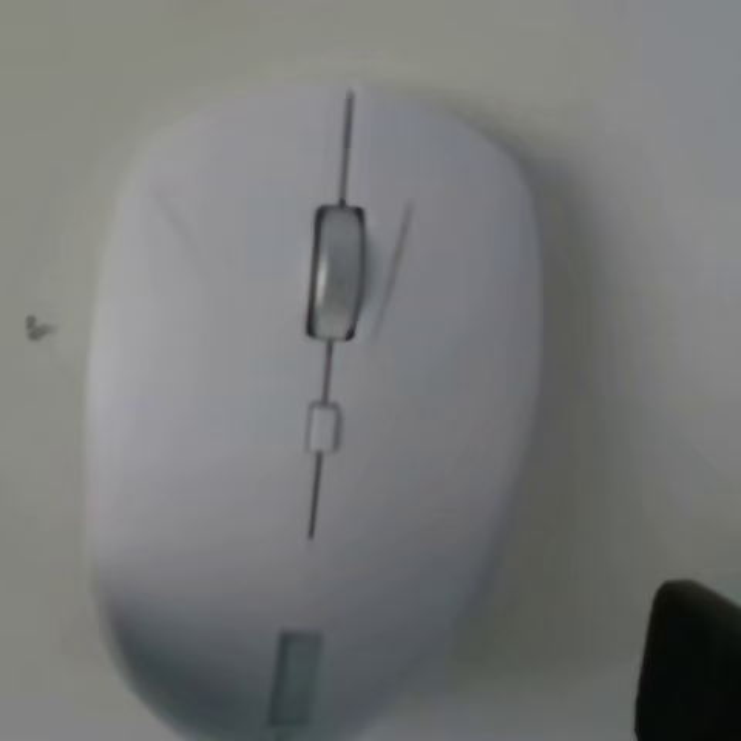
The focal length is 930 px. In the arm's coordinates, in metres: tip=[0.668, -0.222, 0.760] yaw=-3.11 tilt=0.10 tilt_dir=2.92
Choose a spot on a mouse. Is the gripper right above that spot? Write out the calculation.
Mouse: pixel (312, 419)
Going straight down, the gripper lands at: (268, 559)
Error right in the picture ≈ 0.007 m
Error up in the picture ≈ 0.019 m
Picture right, in the arm's axes = (cos(yaw), sin(yaw)) = (cos(-3.11), sin(-3.11)) = (-1.000, -0.032)
Picture up, in the arm's axes = (-sin(yaw), cos(yaw)) = (0.032, -1.000)
Move = error right × picture right + error up × picture up = 0.007 × (-1.000, -0.032) + 0.019 × (0.032, -1.000) = (-0.006, -0.019) m
Target = tip + move = (0.668, -0.222) + (-0.006, -0.019) = (0.662, -0.241) m
Length of the move = √((-0.006)² + (-0.019)²) = 0.01992 m
Lined up (within 0.02 m)? 0.01992 < 0.02, so yes
